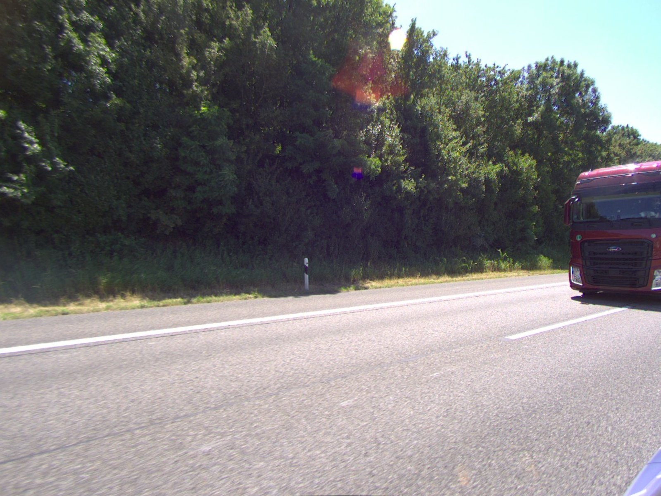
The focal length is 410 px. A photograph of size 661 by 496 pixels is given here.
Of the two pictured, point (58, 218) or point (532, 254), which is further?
point (532, 254)

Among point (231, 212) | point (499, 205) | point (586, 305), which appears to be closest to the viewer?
point (586, 305)

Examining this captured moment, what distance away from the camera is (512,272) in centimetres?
2079

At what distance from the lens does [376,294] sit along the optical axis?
38.8ft

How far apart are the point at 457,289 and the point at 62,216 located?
12350mm

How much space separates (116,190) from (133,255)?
211cm

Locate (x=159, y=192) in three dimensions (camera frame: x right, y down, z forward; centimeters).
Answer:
(-685, -215, 1669)

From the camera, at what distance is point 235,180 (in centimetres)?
1464

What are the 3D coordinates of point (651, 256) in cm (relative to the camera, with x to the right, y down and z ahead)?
(840, 22, 1043)

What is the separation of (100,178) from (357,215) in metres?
9.68

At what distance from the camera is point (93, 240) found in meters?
13.1

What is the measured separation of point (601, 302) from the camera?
1033 centimetres

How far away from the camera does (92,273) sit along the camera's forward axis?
1133 centimetres

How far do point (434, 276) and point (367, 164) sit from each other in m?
5.64

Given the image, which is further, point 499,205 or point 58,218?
point 499,205

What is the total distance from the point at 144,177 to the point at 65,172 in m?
2.15

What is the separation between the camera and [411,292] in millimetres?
12357

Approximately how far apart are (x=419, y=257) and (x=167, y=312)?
1487cm

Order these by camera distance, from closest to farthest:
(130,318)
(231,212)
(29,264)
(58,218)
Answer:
(130,318) → (29,264) → (58,218) → (231,212)

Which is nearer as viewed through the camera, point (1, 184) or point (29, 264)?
point (1, 184)

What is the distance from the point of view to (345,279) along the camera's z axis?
52.7 ft

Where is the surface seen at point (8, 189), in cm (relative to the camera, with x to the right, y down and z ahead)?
(-743, -130, 974)

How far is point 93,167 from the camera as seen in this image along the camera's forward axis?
13.1 m
